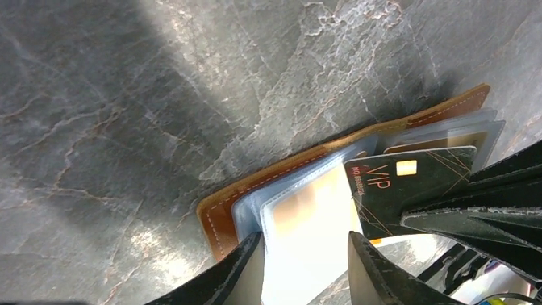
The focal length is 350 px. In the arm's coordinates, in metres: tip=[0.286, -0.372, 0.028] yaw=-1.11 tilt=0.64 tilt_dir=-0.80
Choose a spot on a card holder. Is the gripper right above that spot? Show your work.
Card holder: at (213, 210)
Going straight down, the gripper lands at: (292, 224)
Gap right in the image ≈ -0.030 m
Gap up in the image ≈ 0.020 m
Image right, in the arm's axes = (cos(yaw), sin(yaw)) = (cos(-1.11), sin(-1.11)) = (0.445, -0.896)
Image up, in the arm's axes = (-sin(yaw), cos(yaw)) = (0.896, 0.445)
Move = gap right × image right + gap up × image up = -0.030 × (0.445, -0.896) + 0.020 × (0.896, 0.445) = (0.005, 0.036) m
Target = tip + move = (0.286, -0.372) + (0.005, 0.036) = (0.291, -0.336) m
Length of the move = √(0.005² + 0.036²) = 0.036 m
Lined up (within 0.02 m)? 0.036 ≥ 0.02, so no
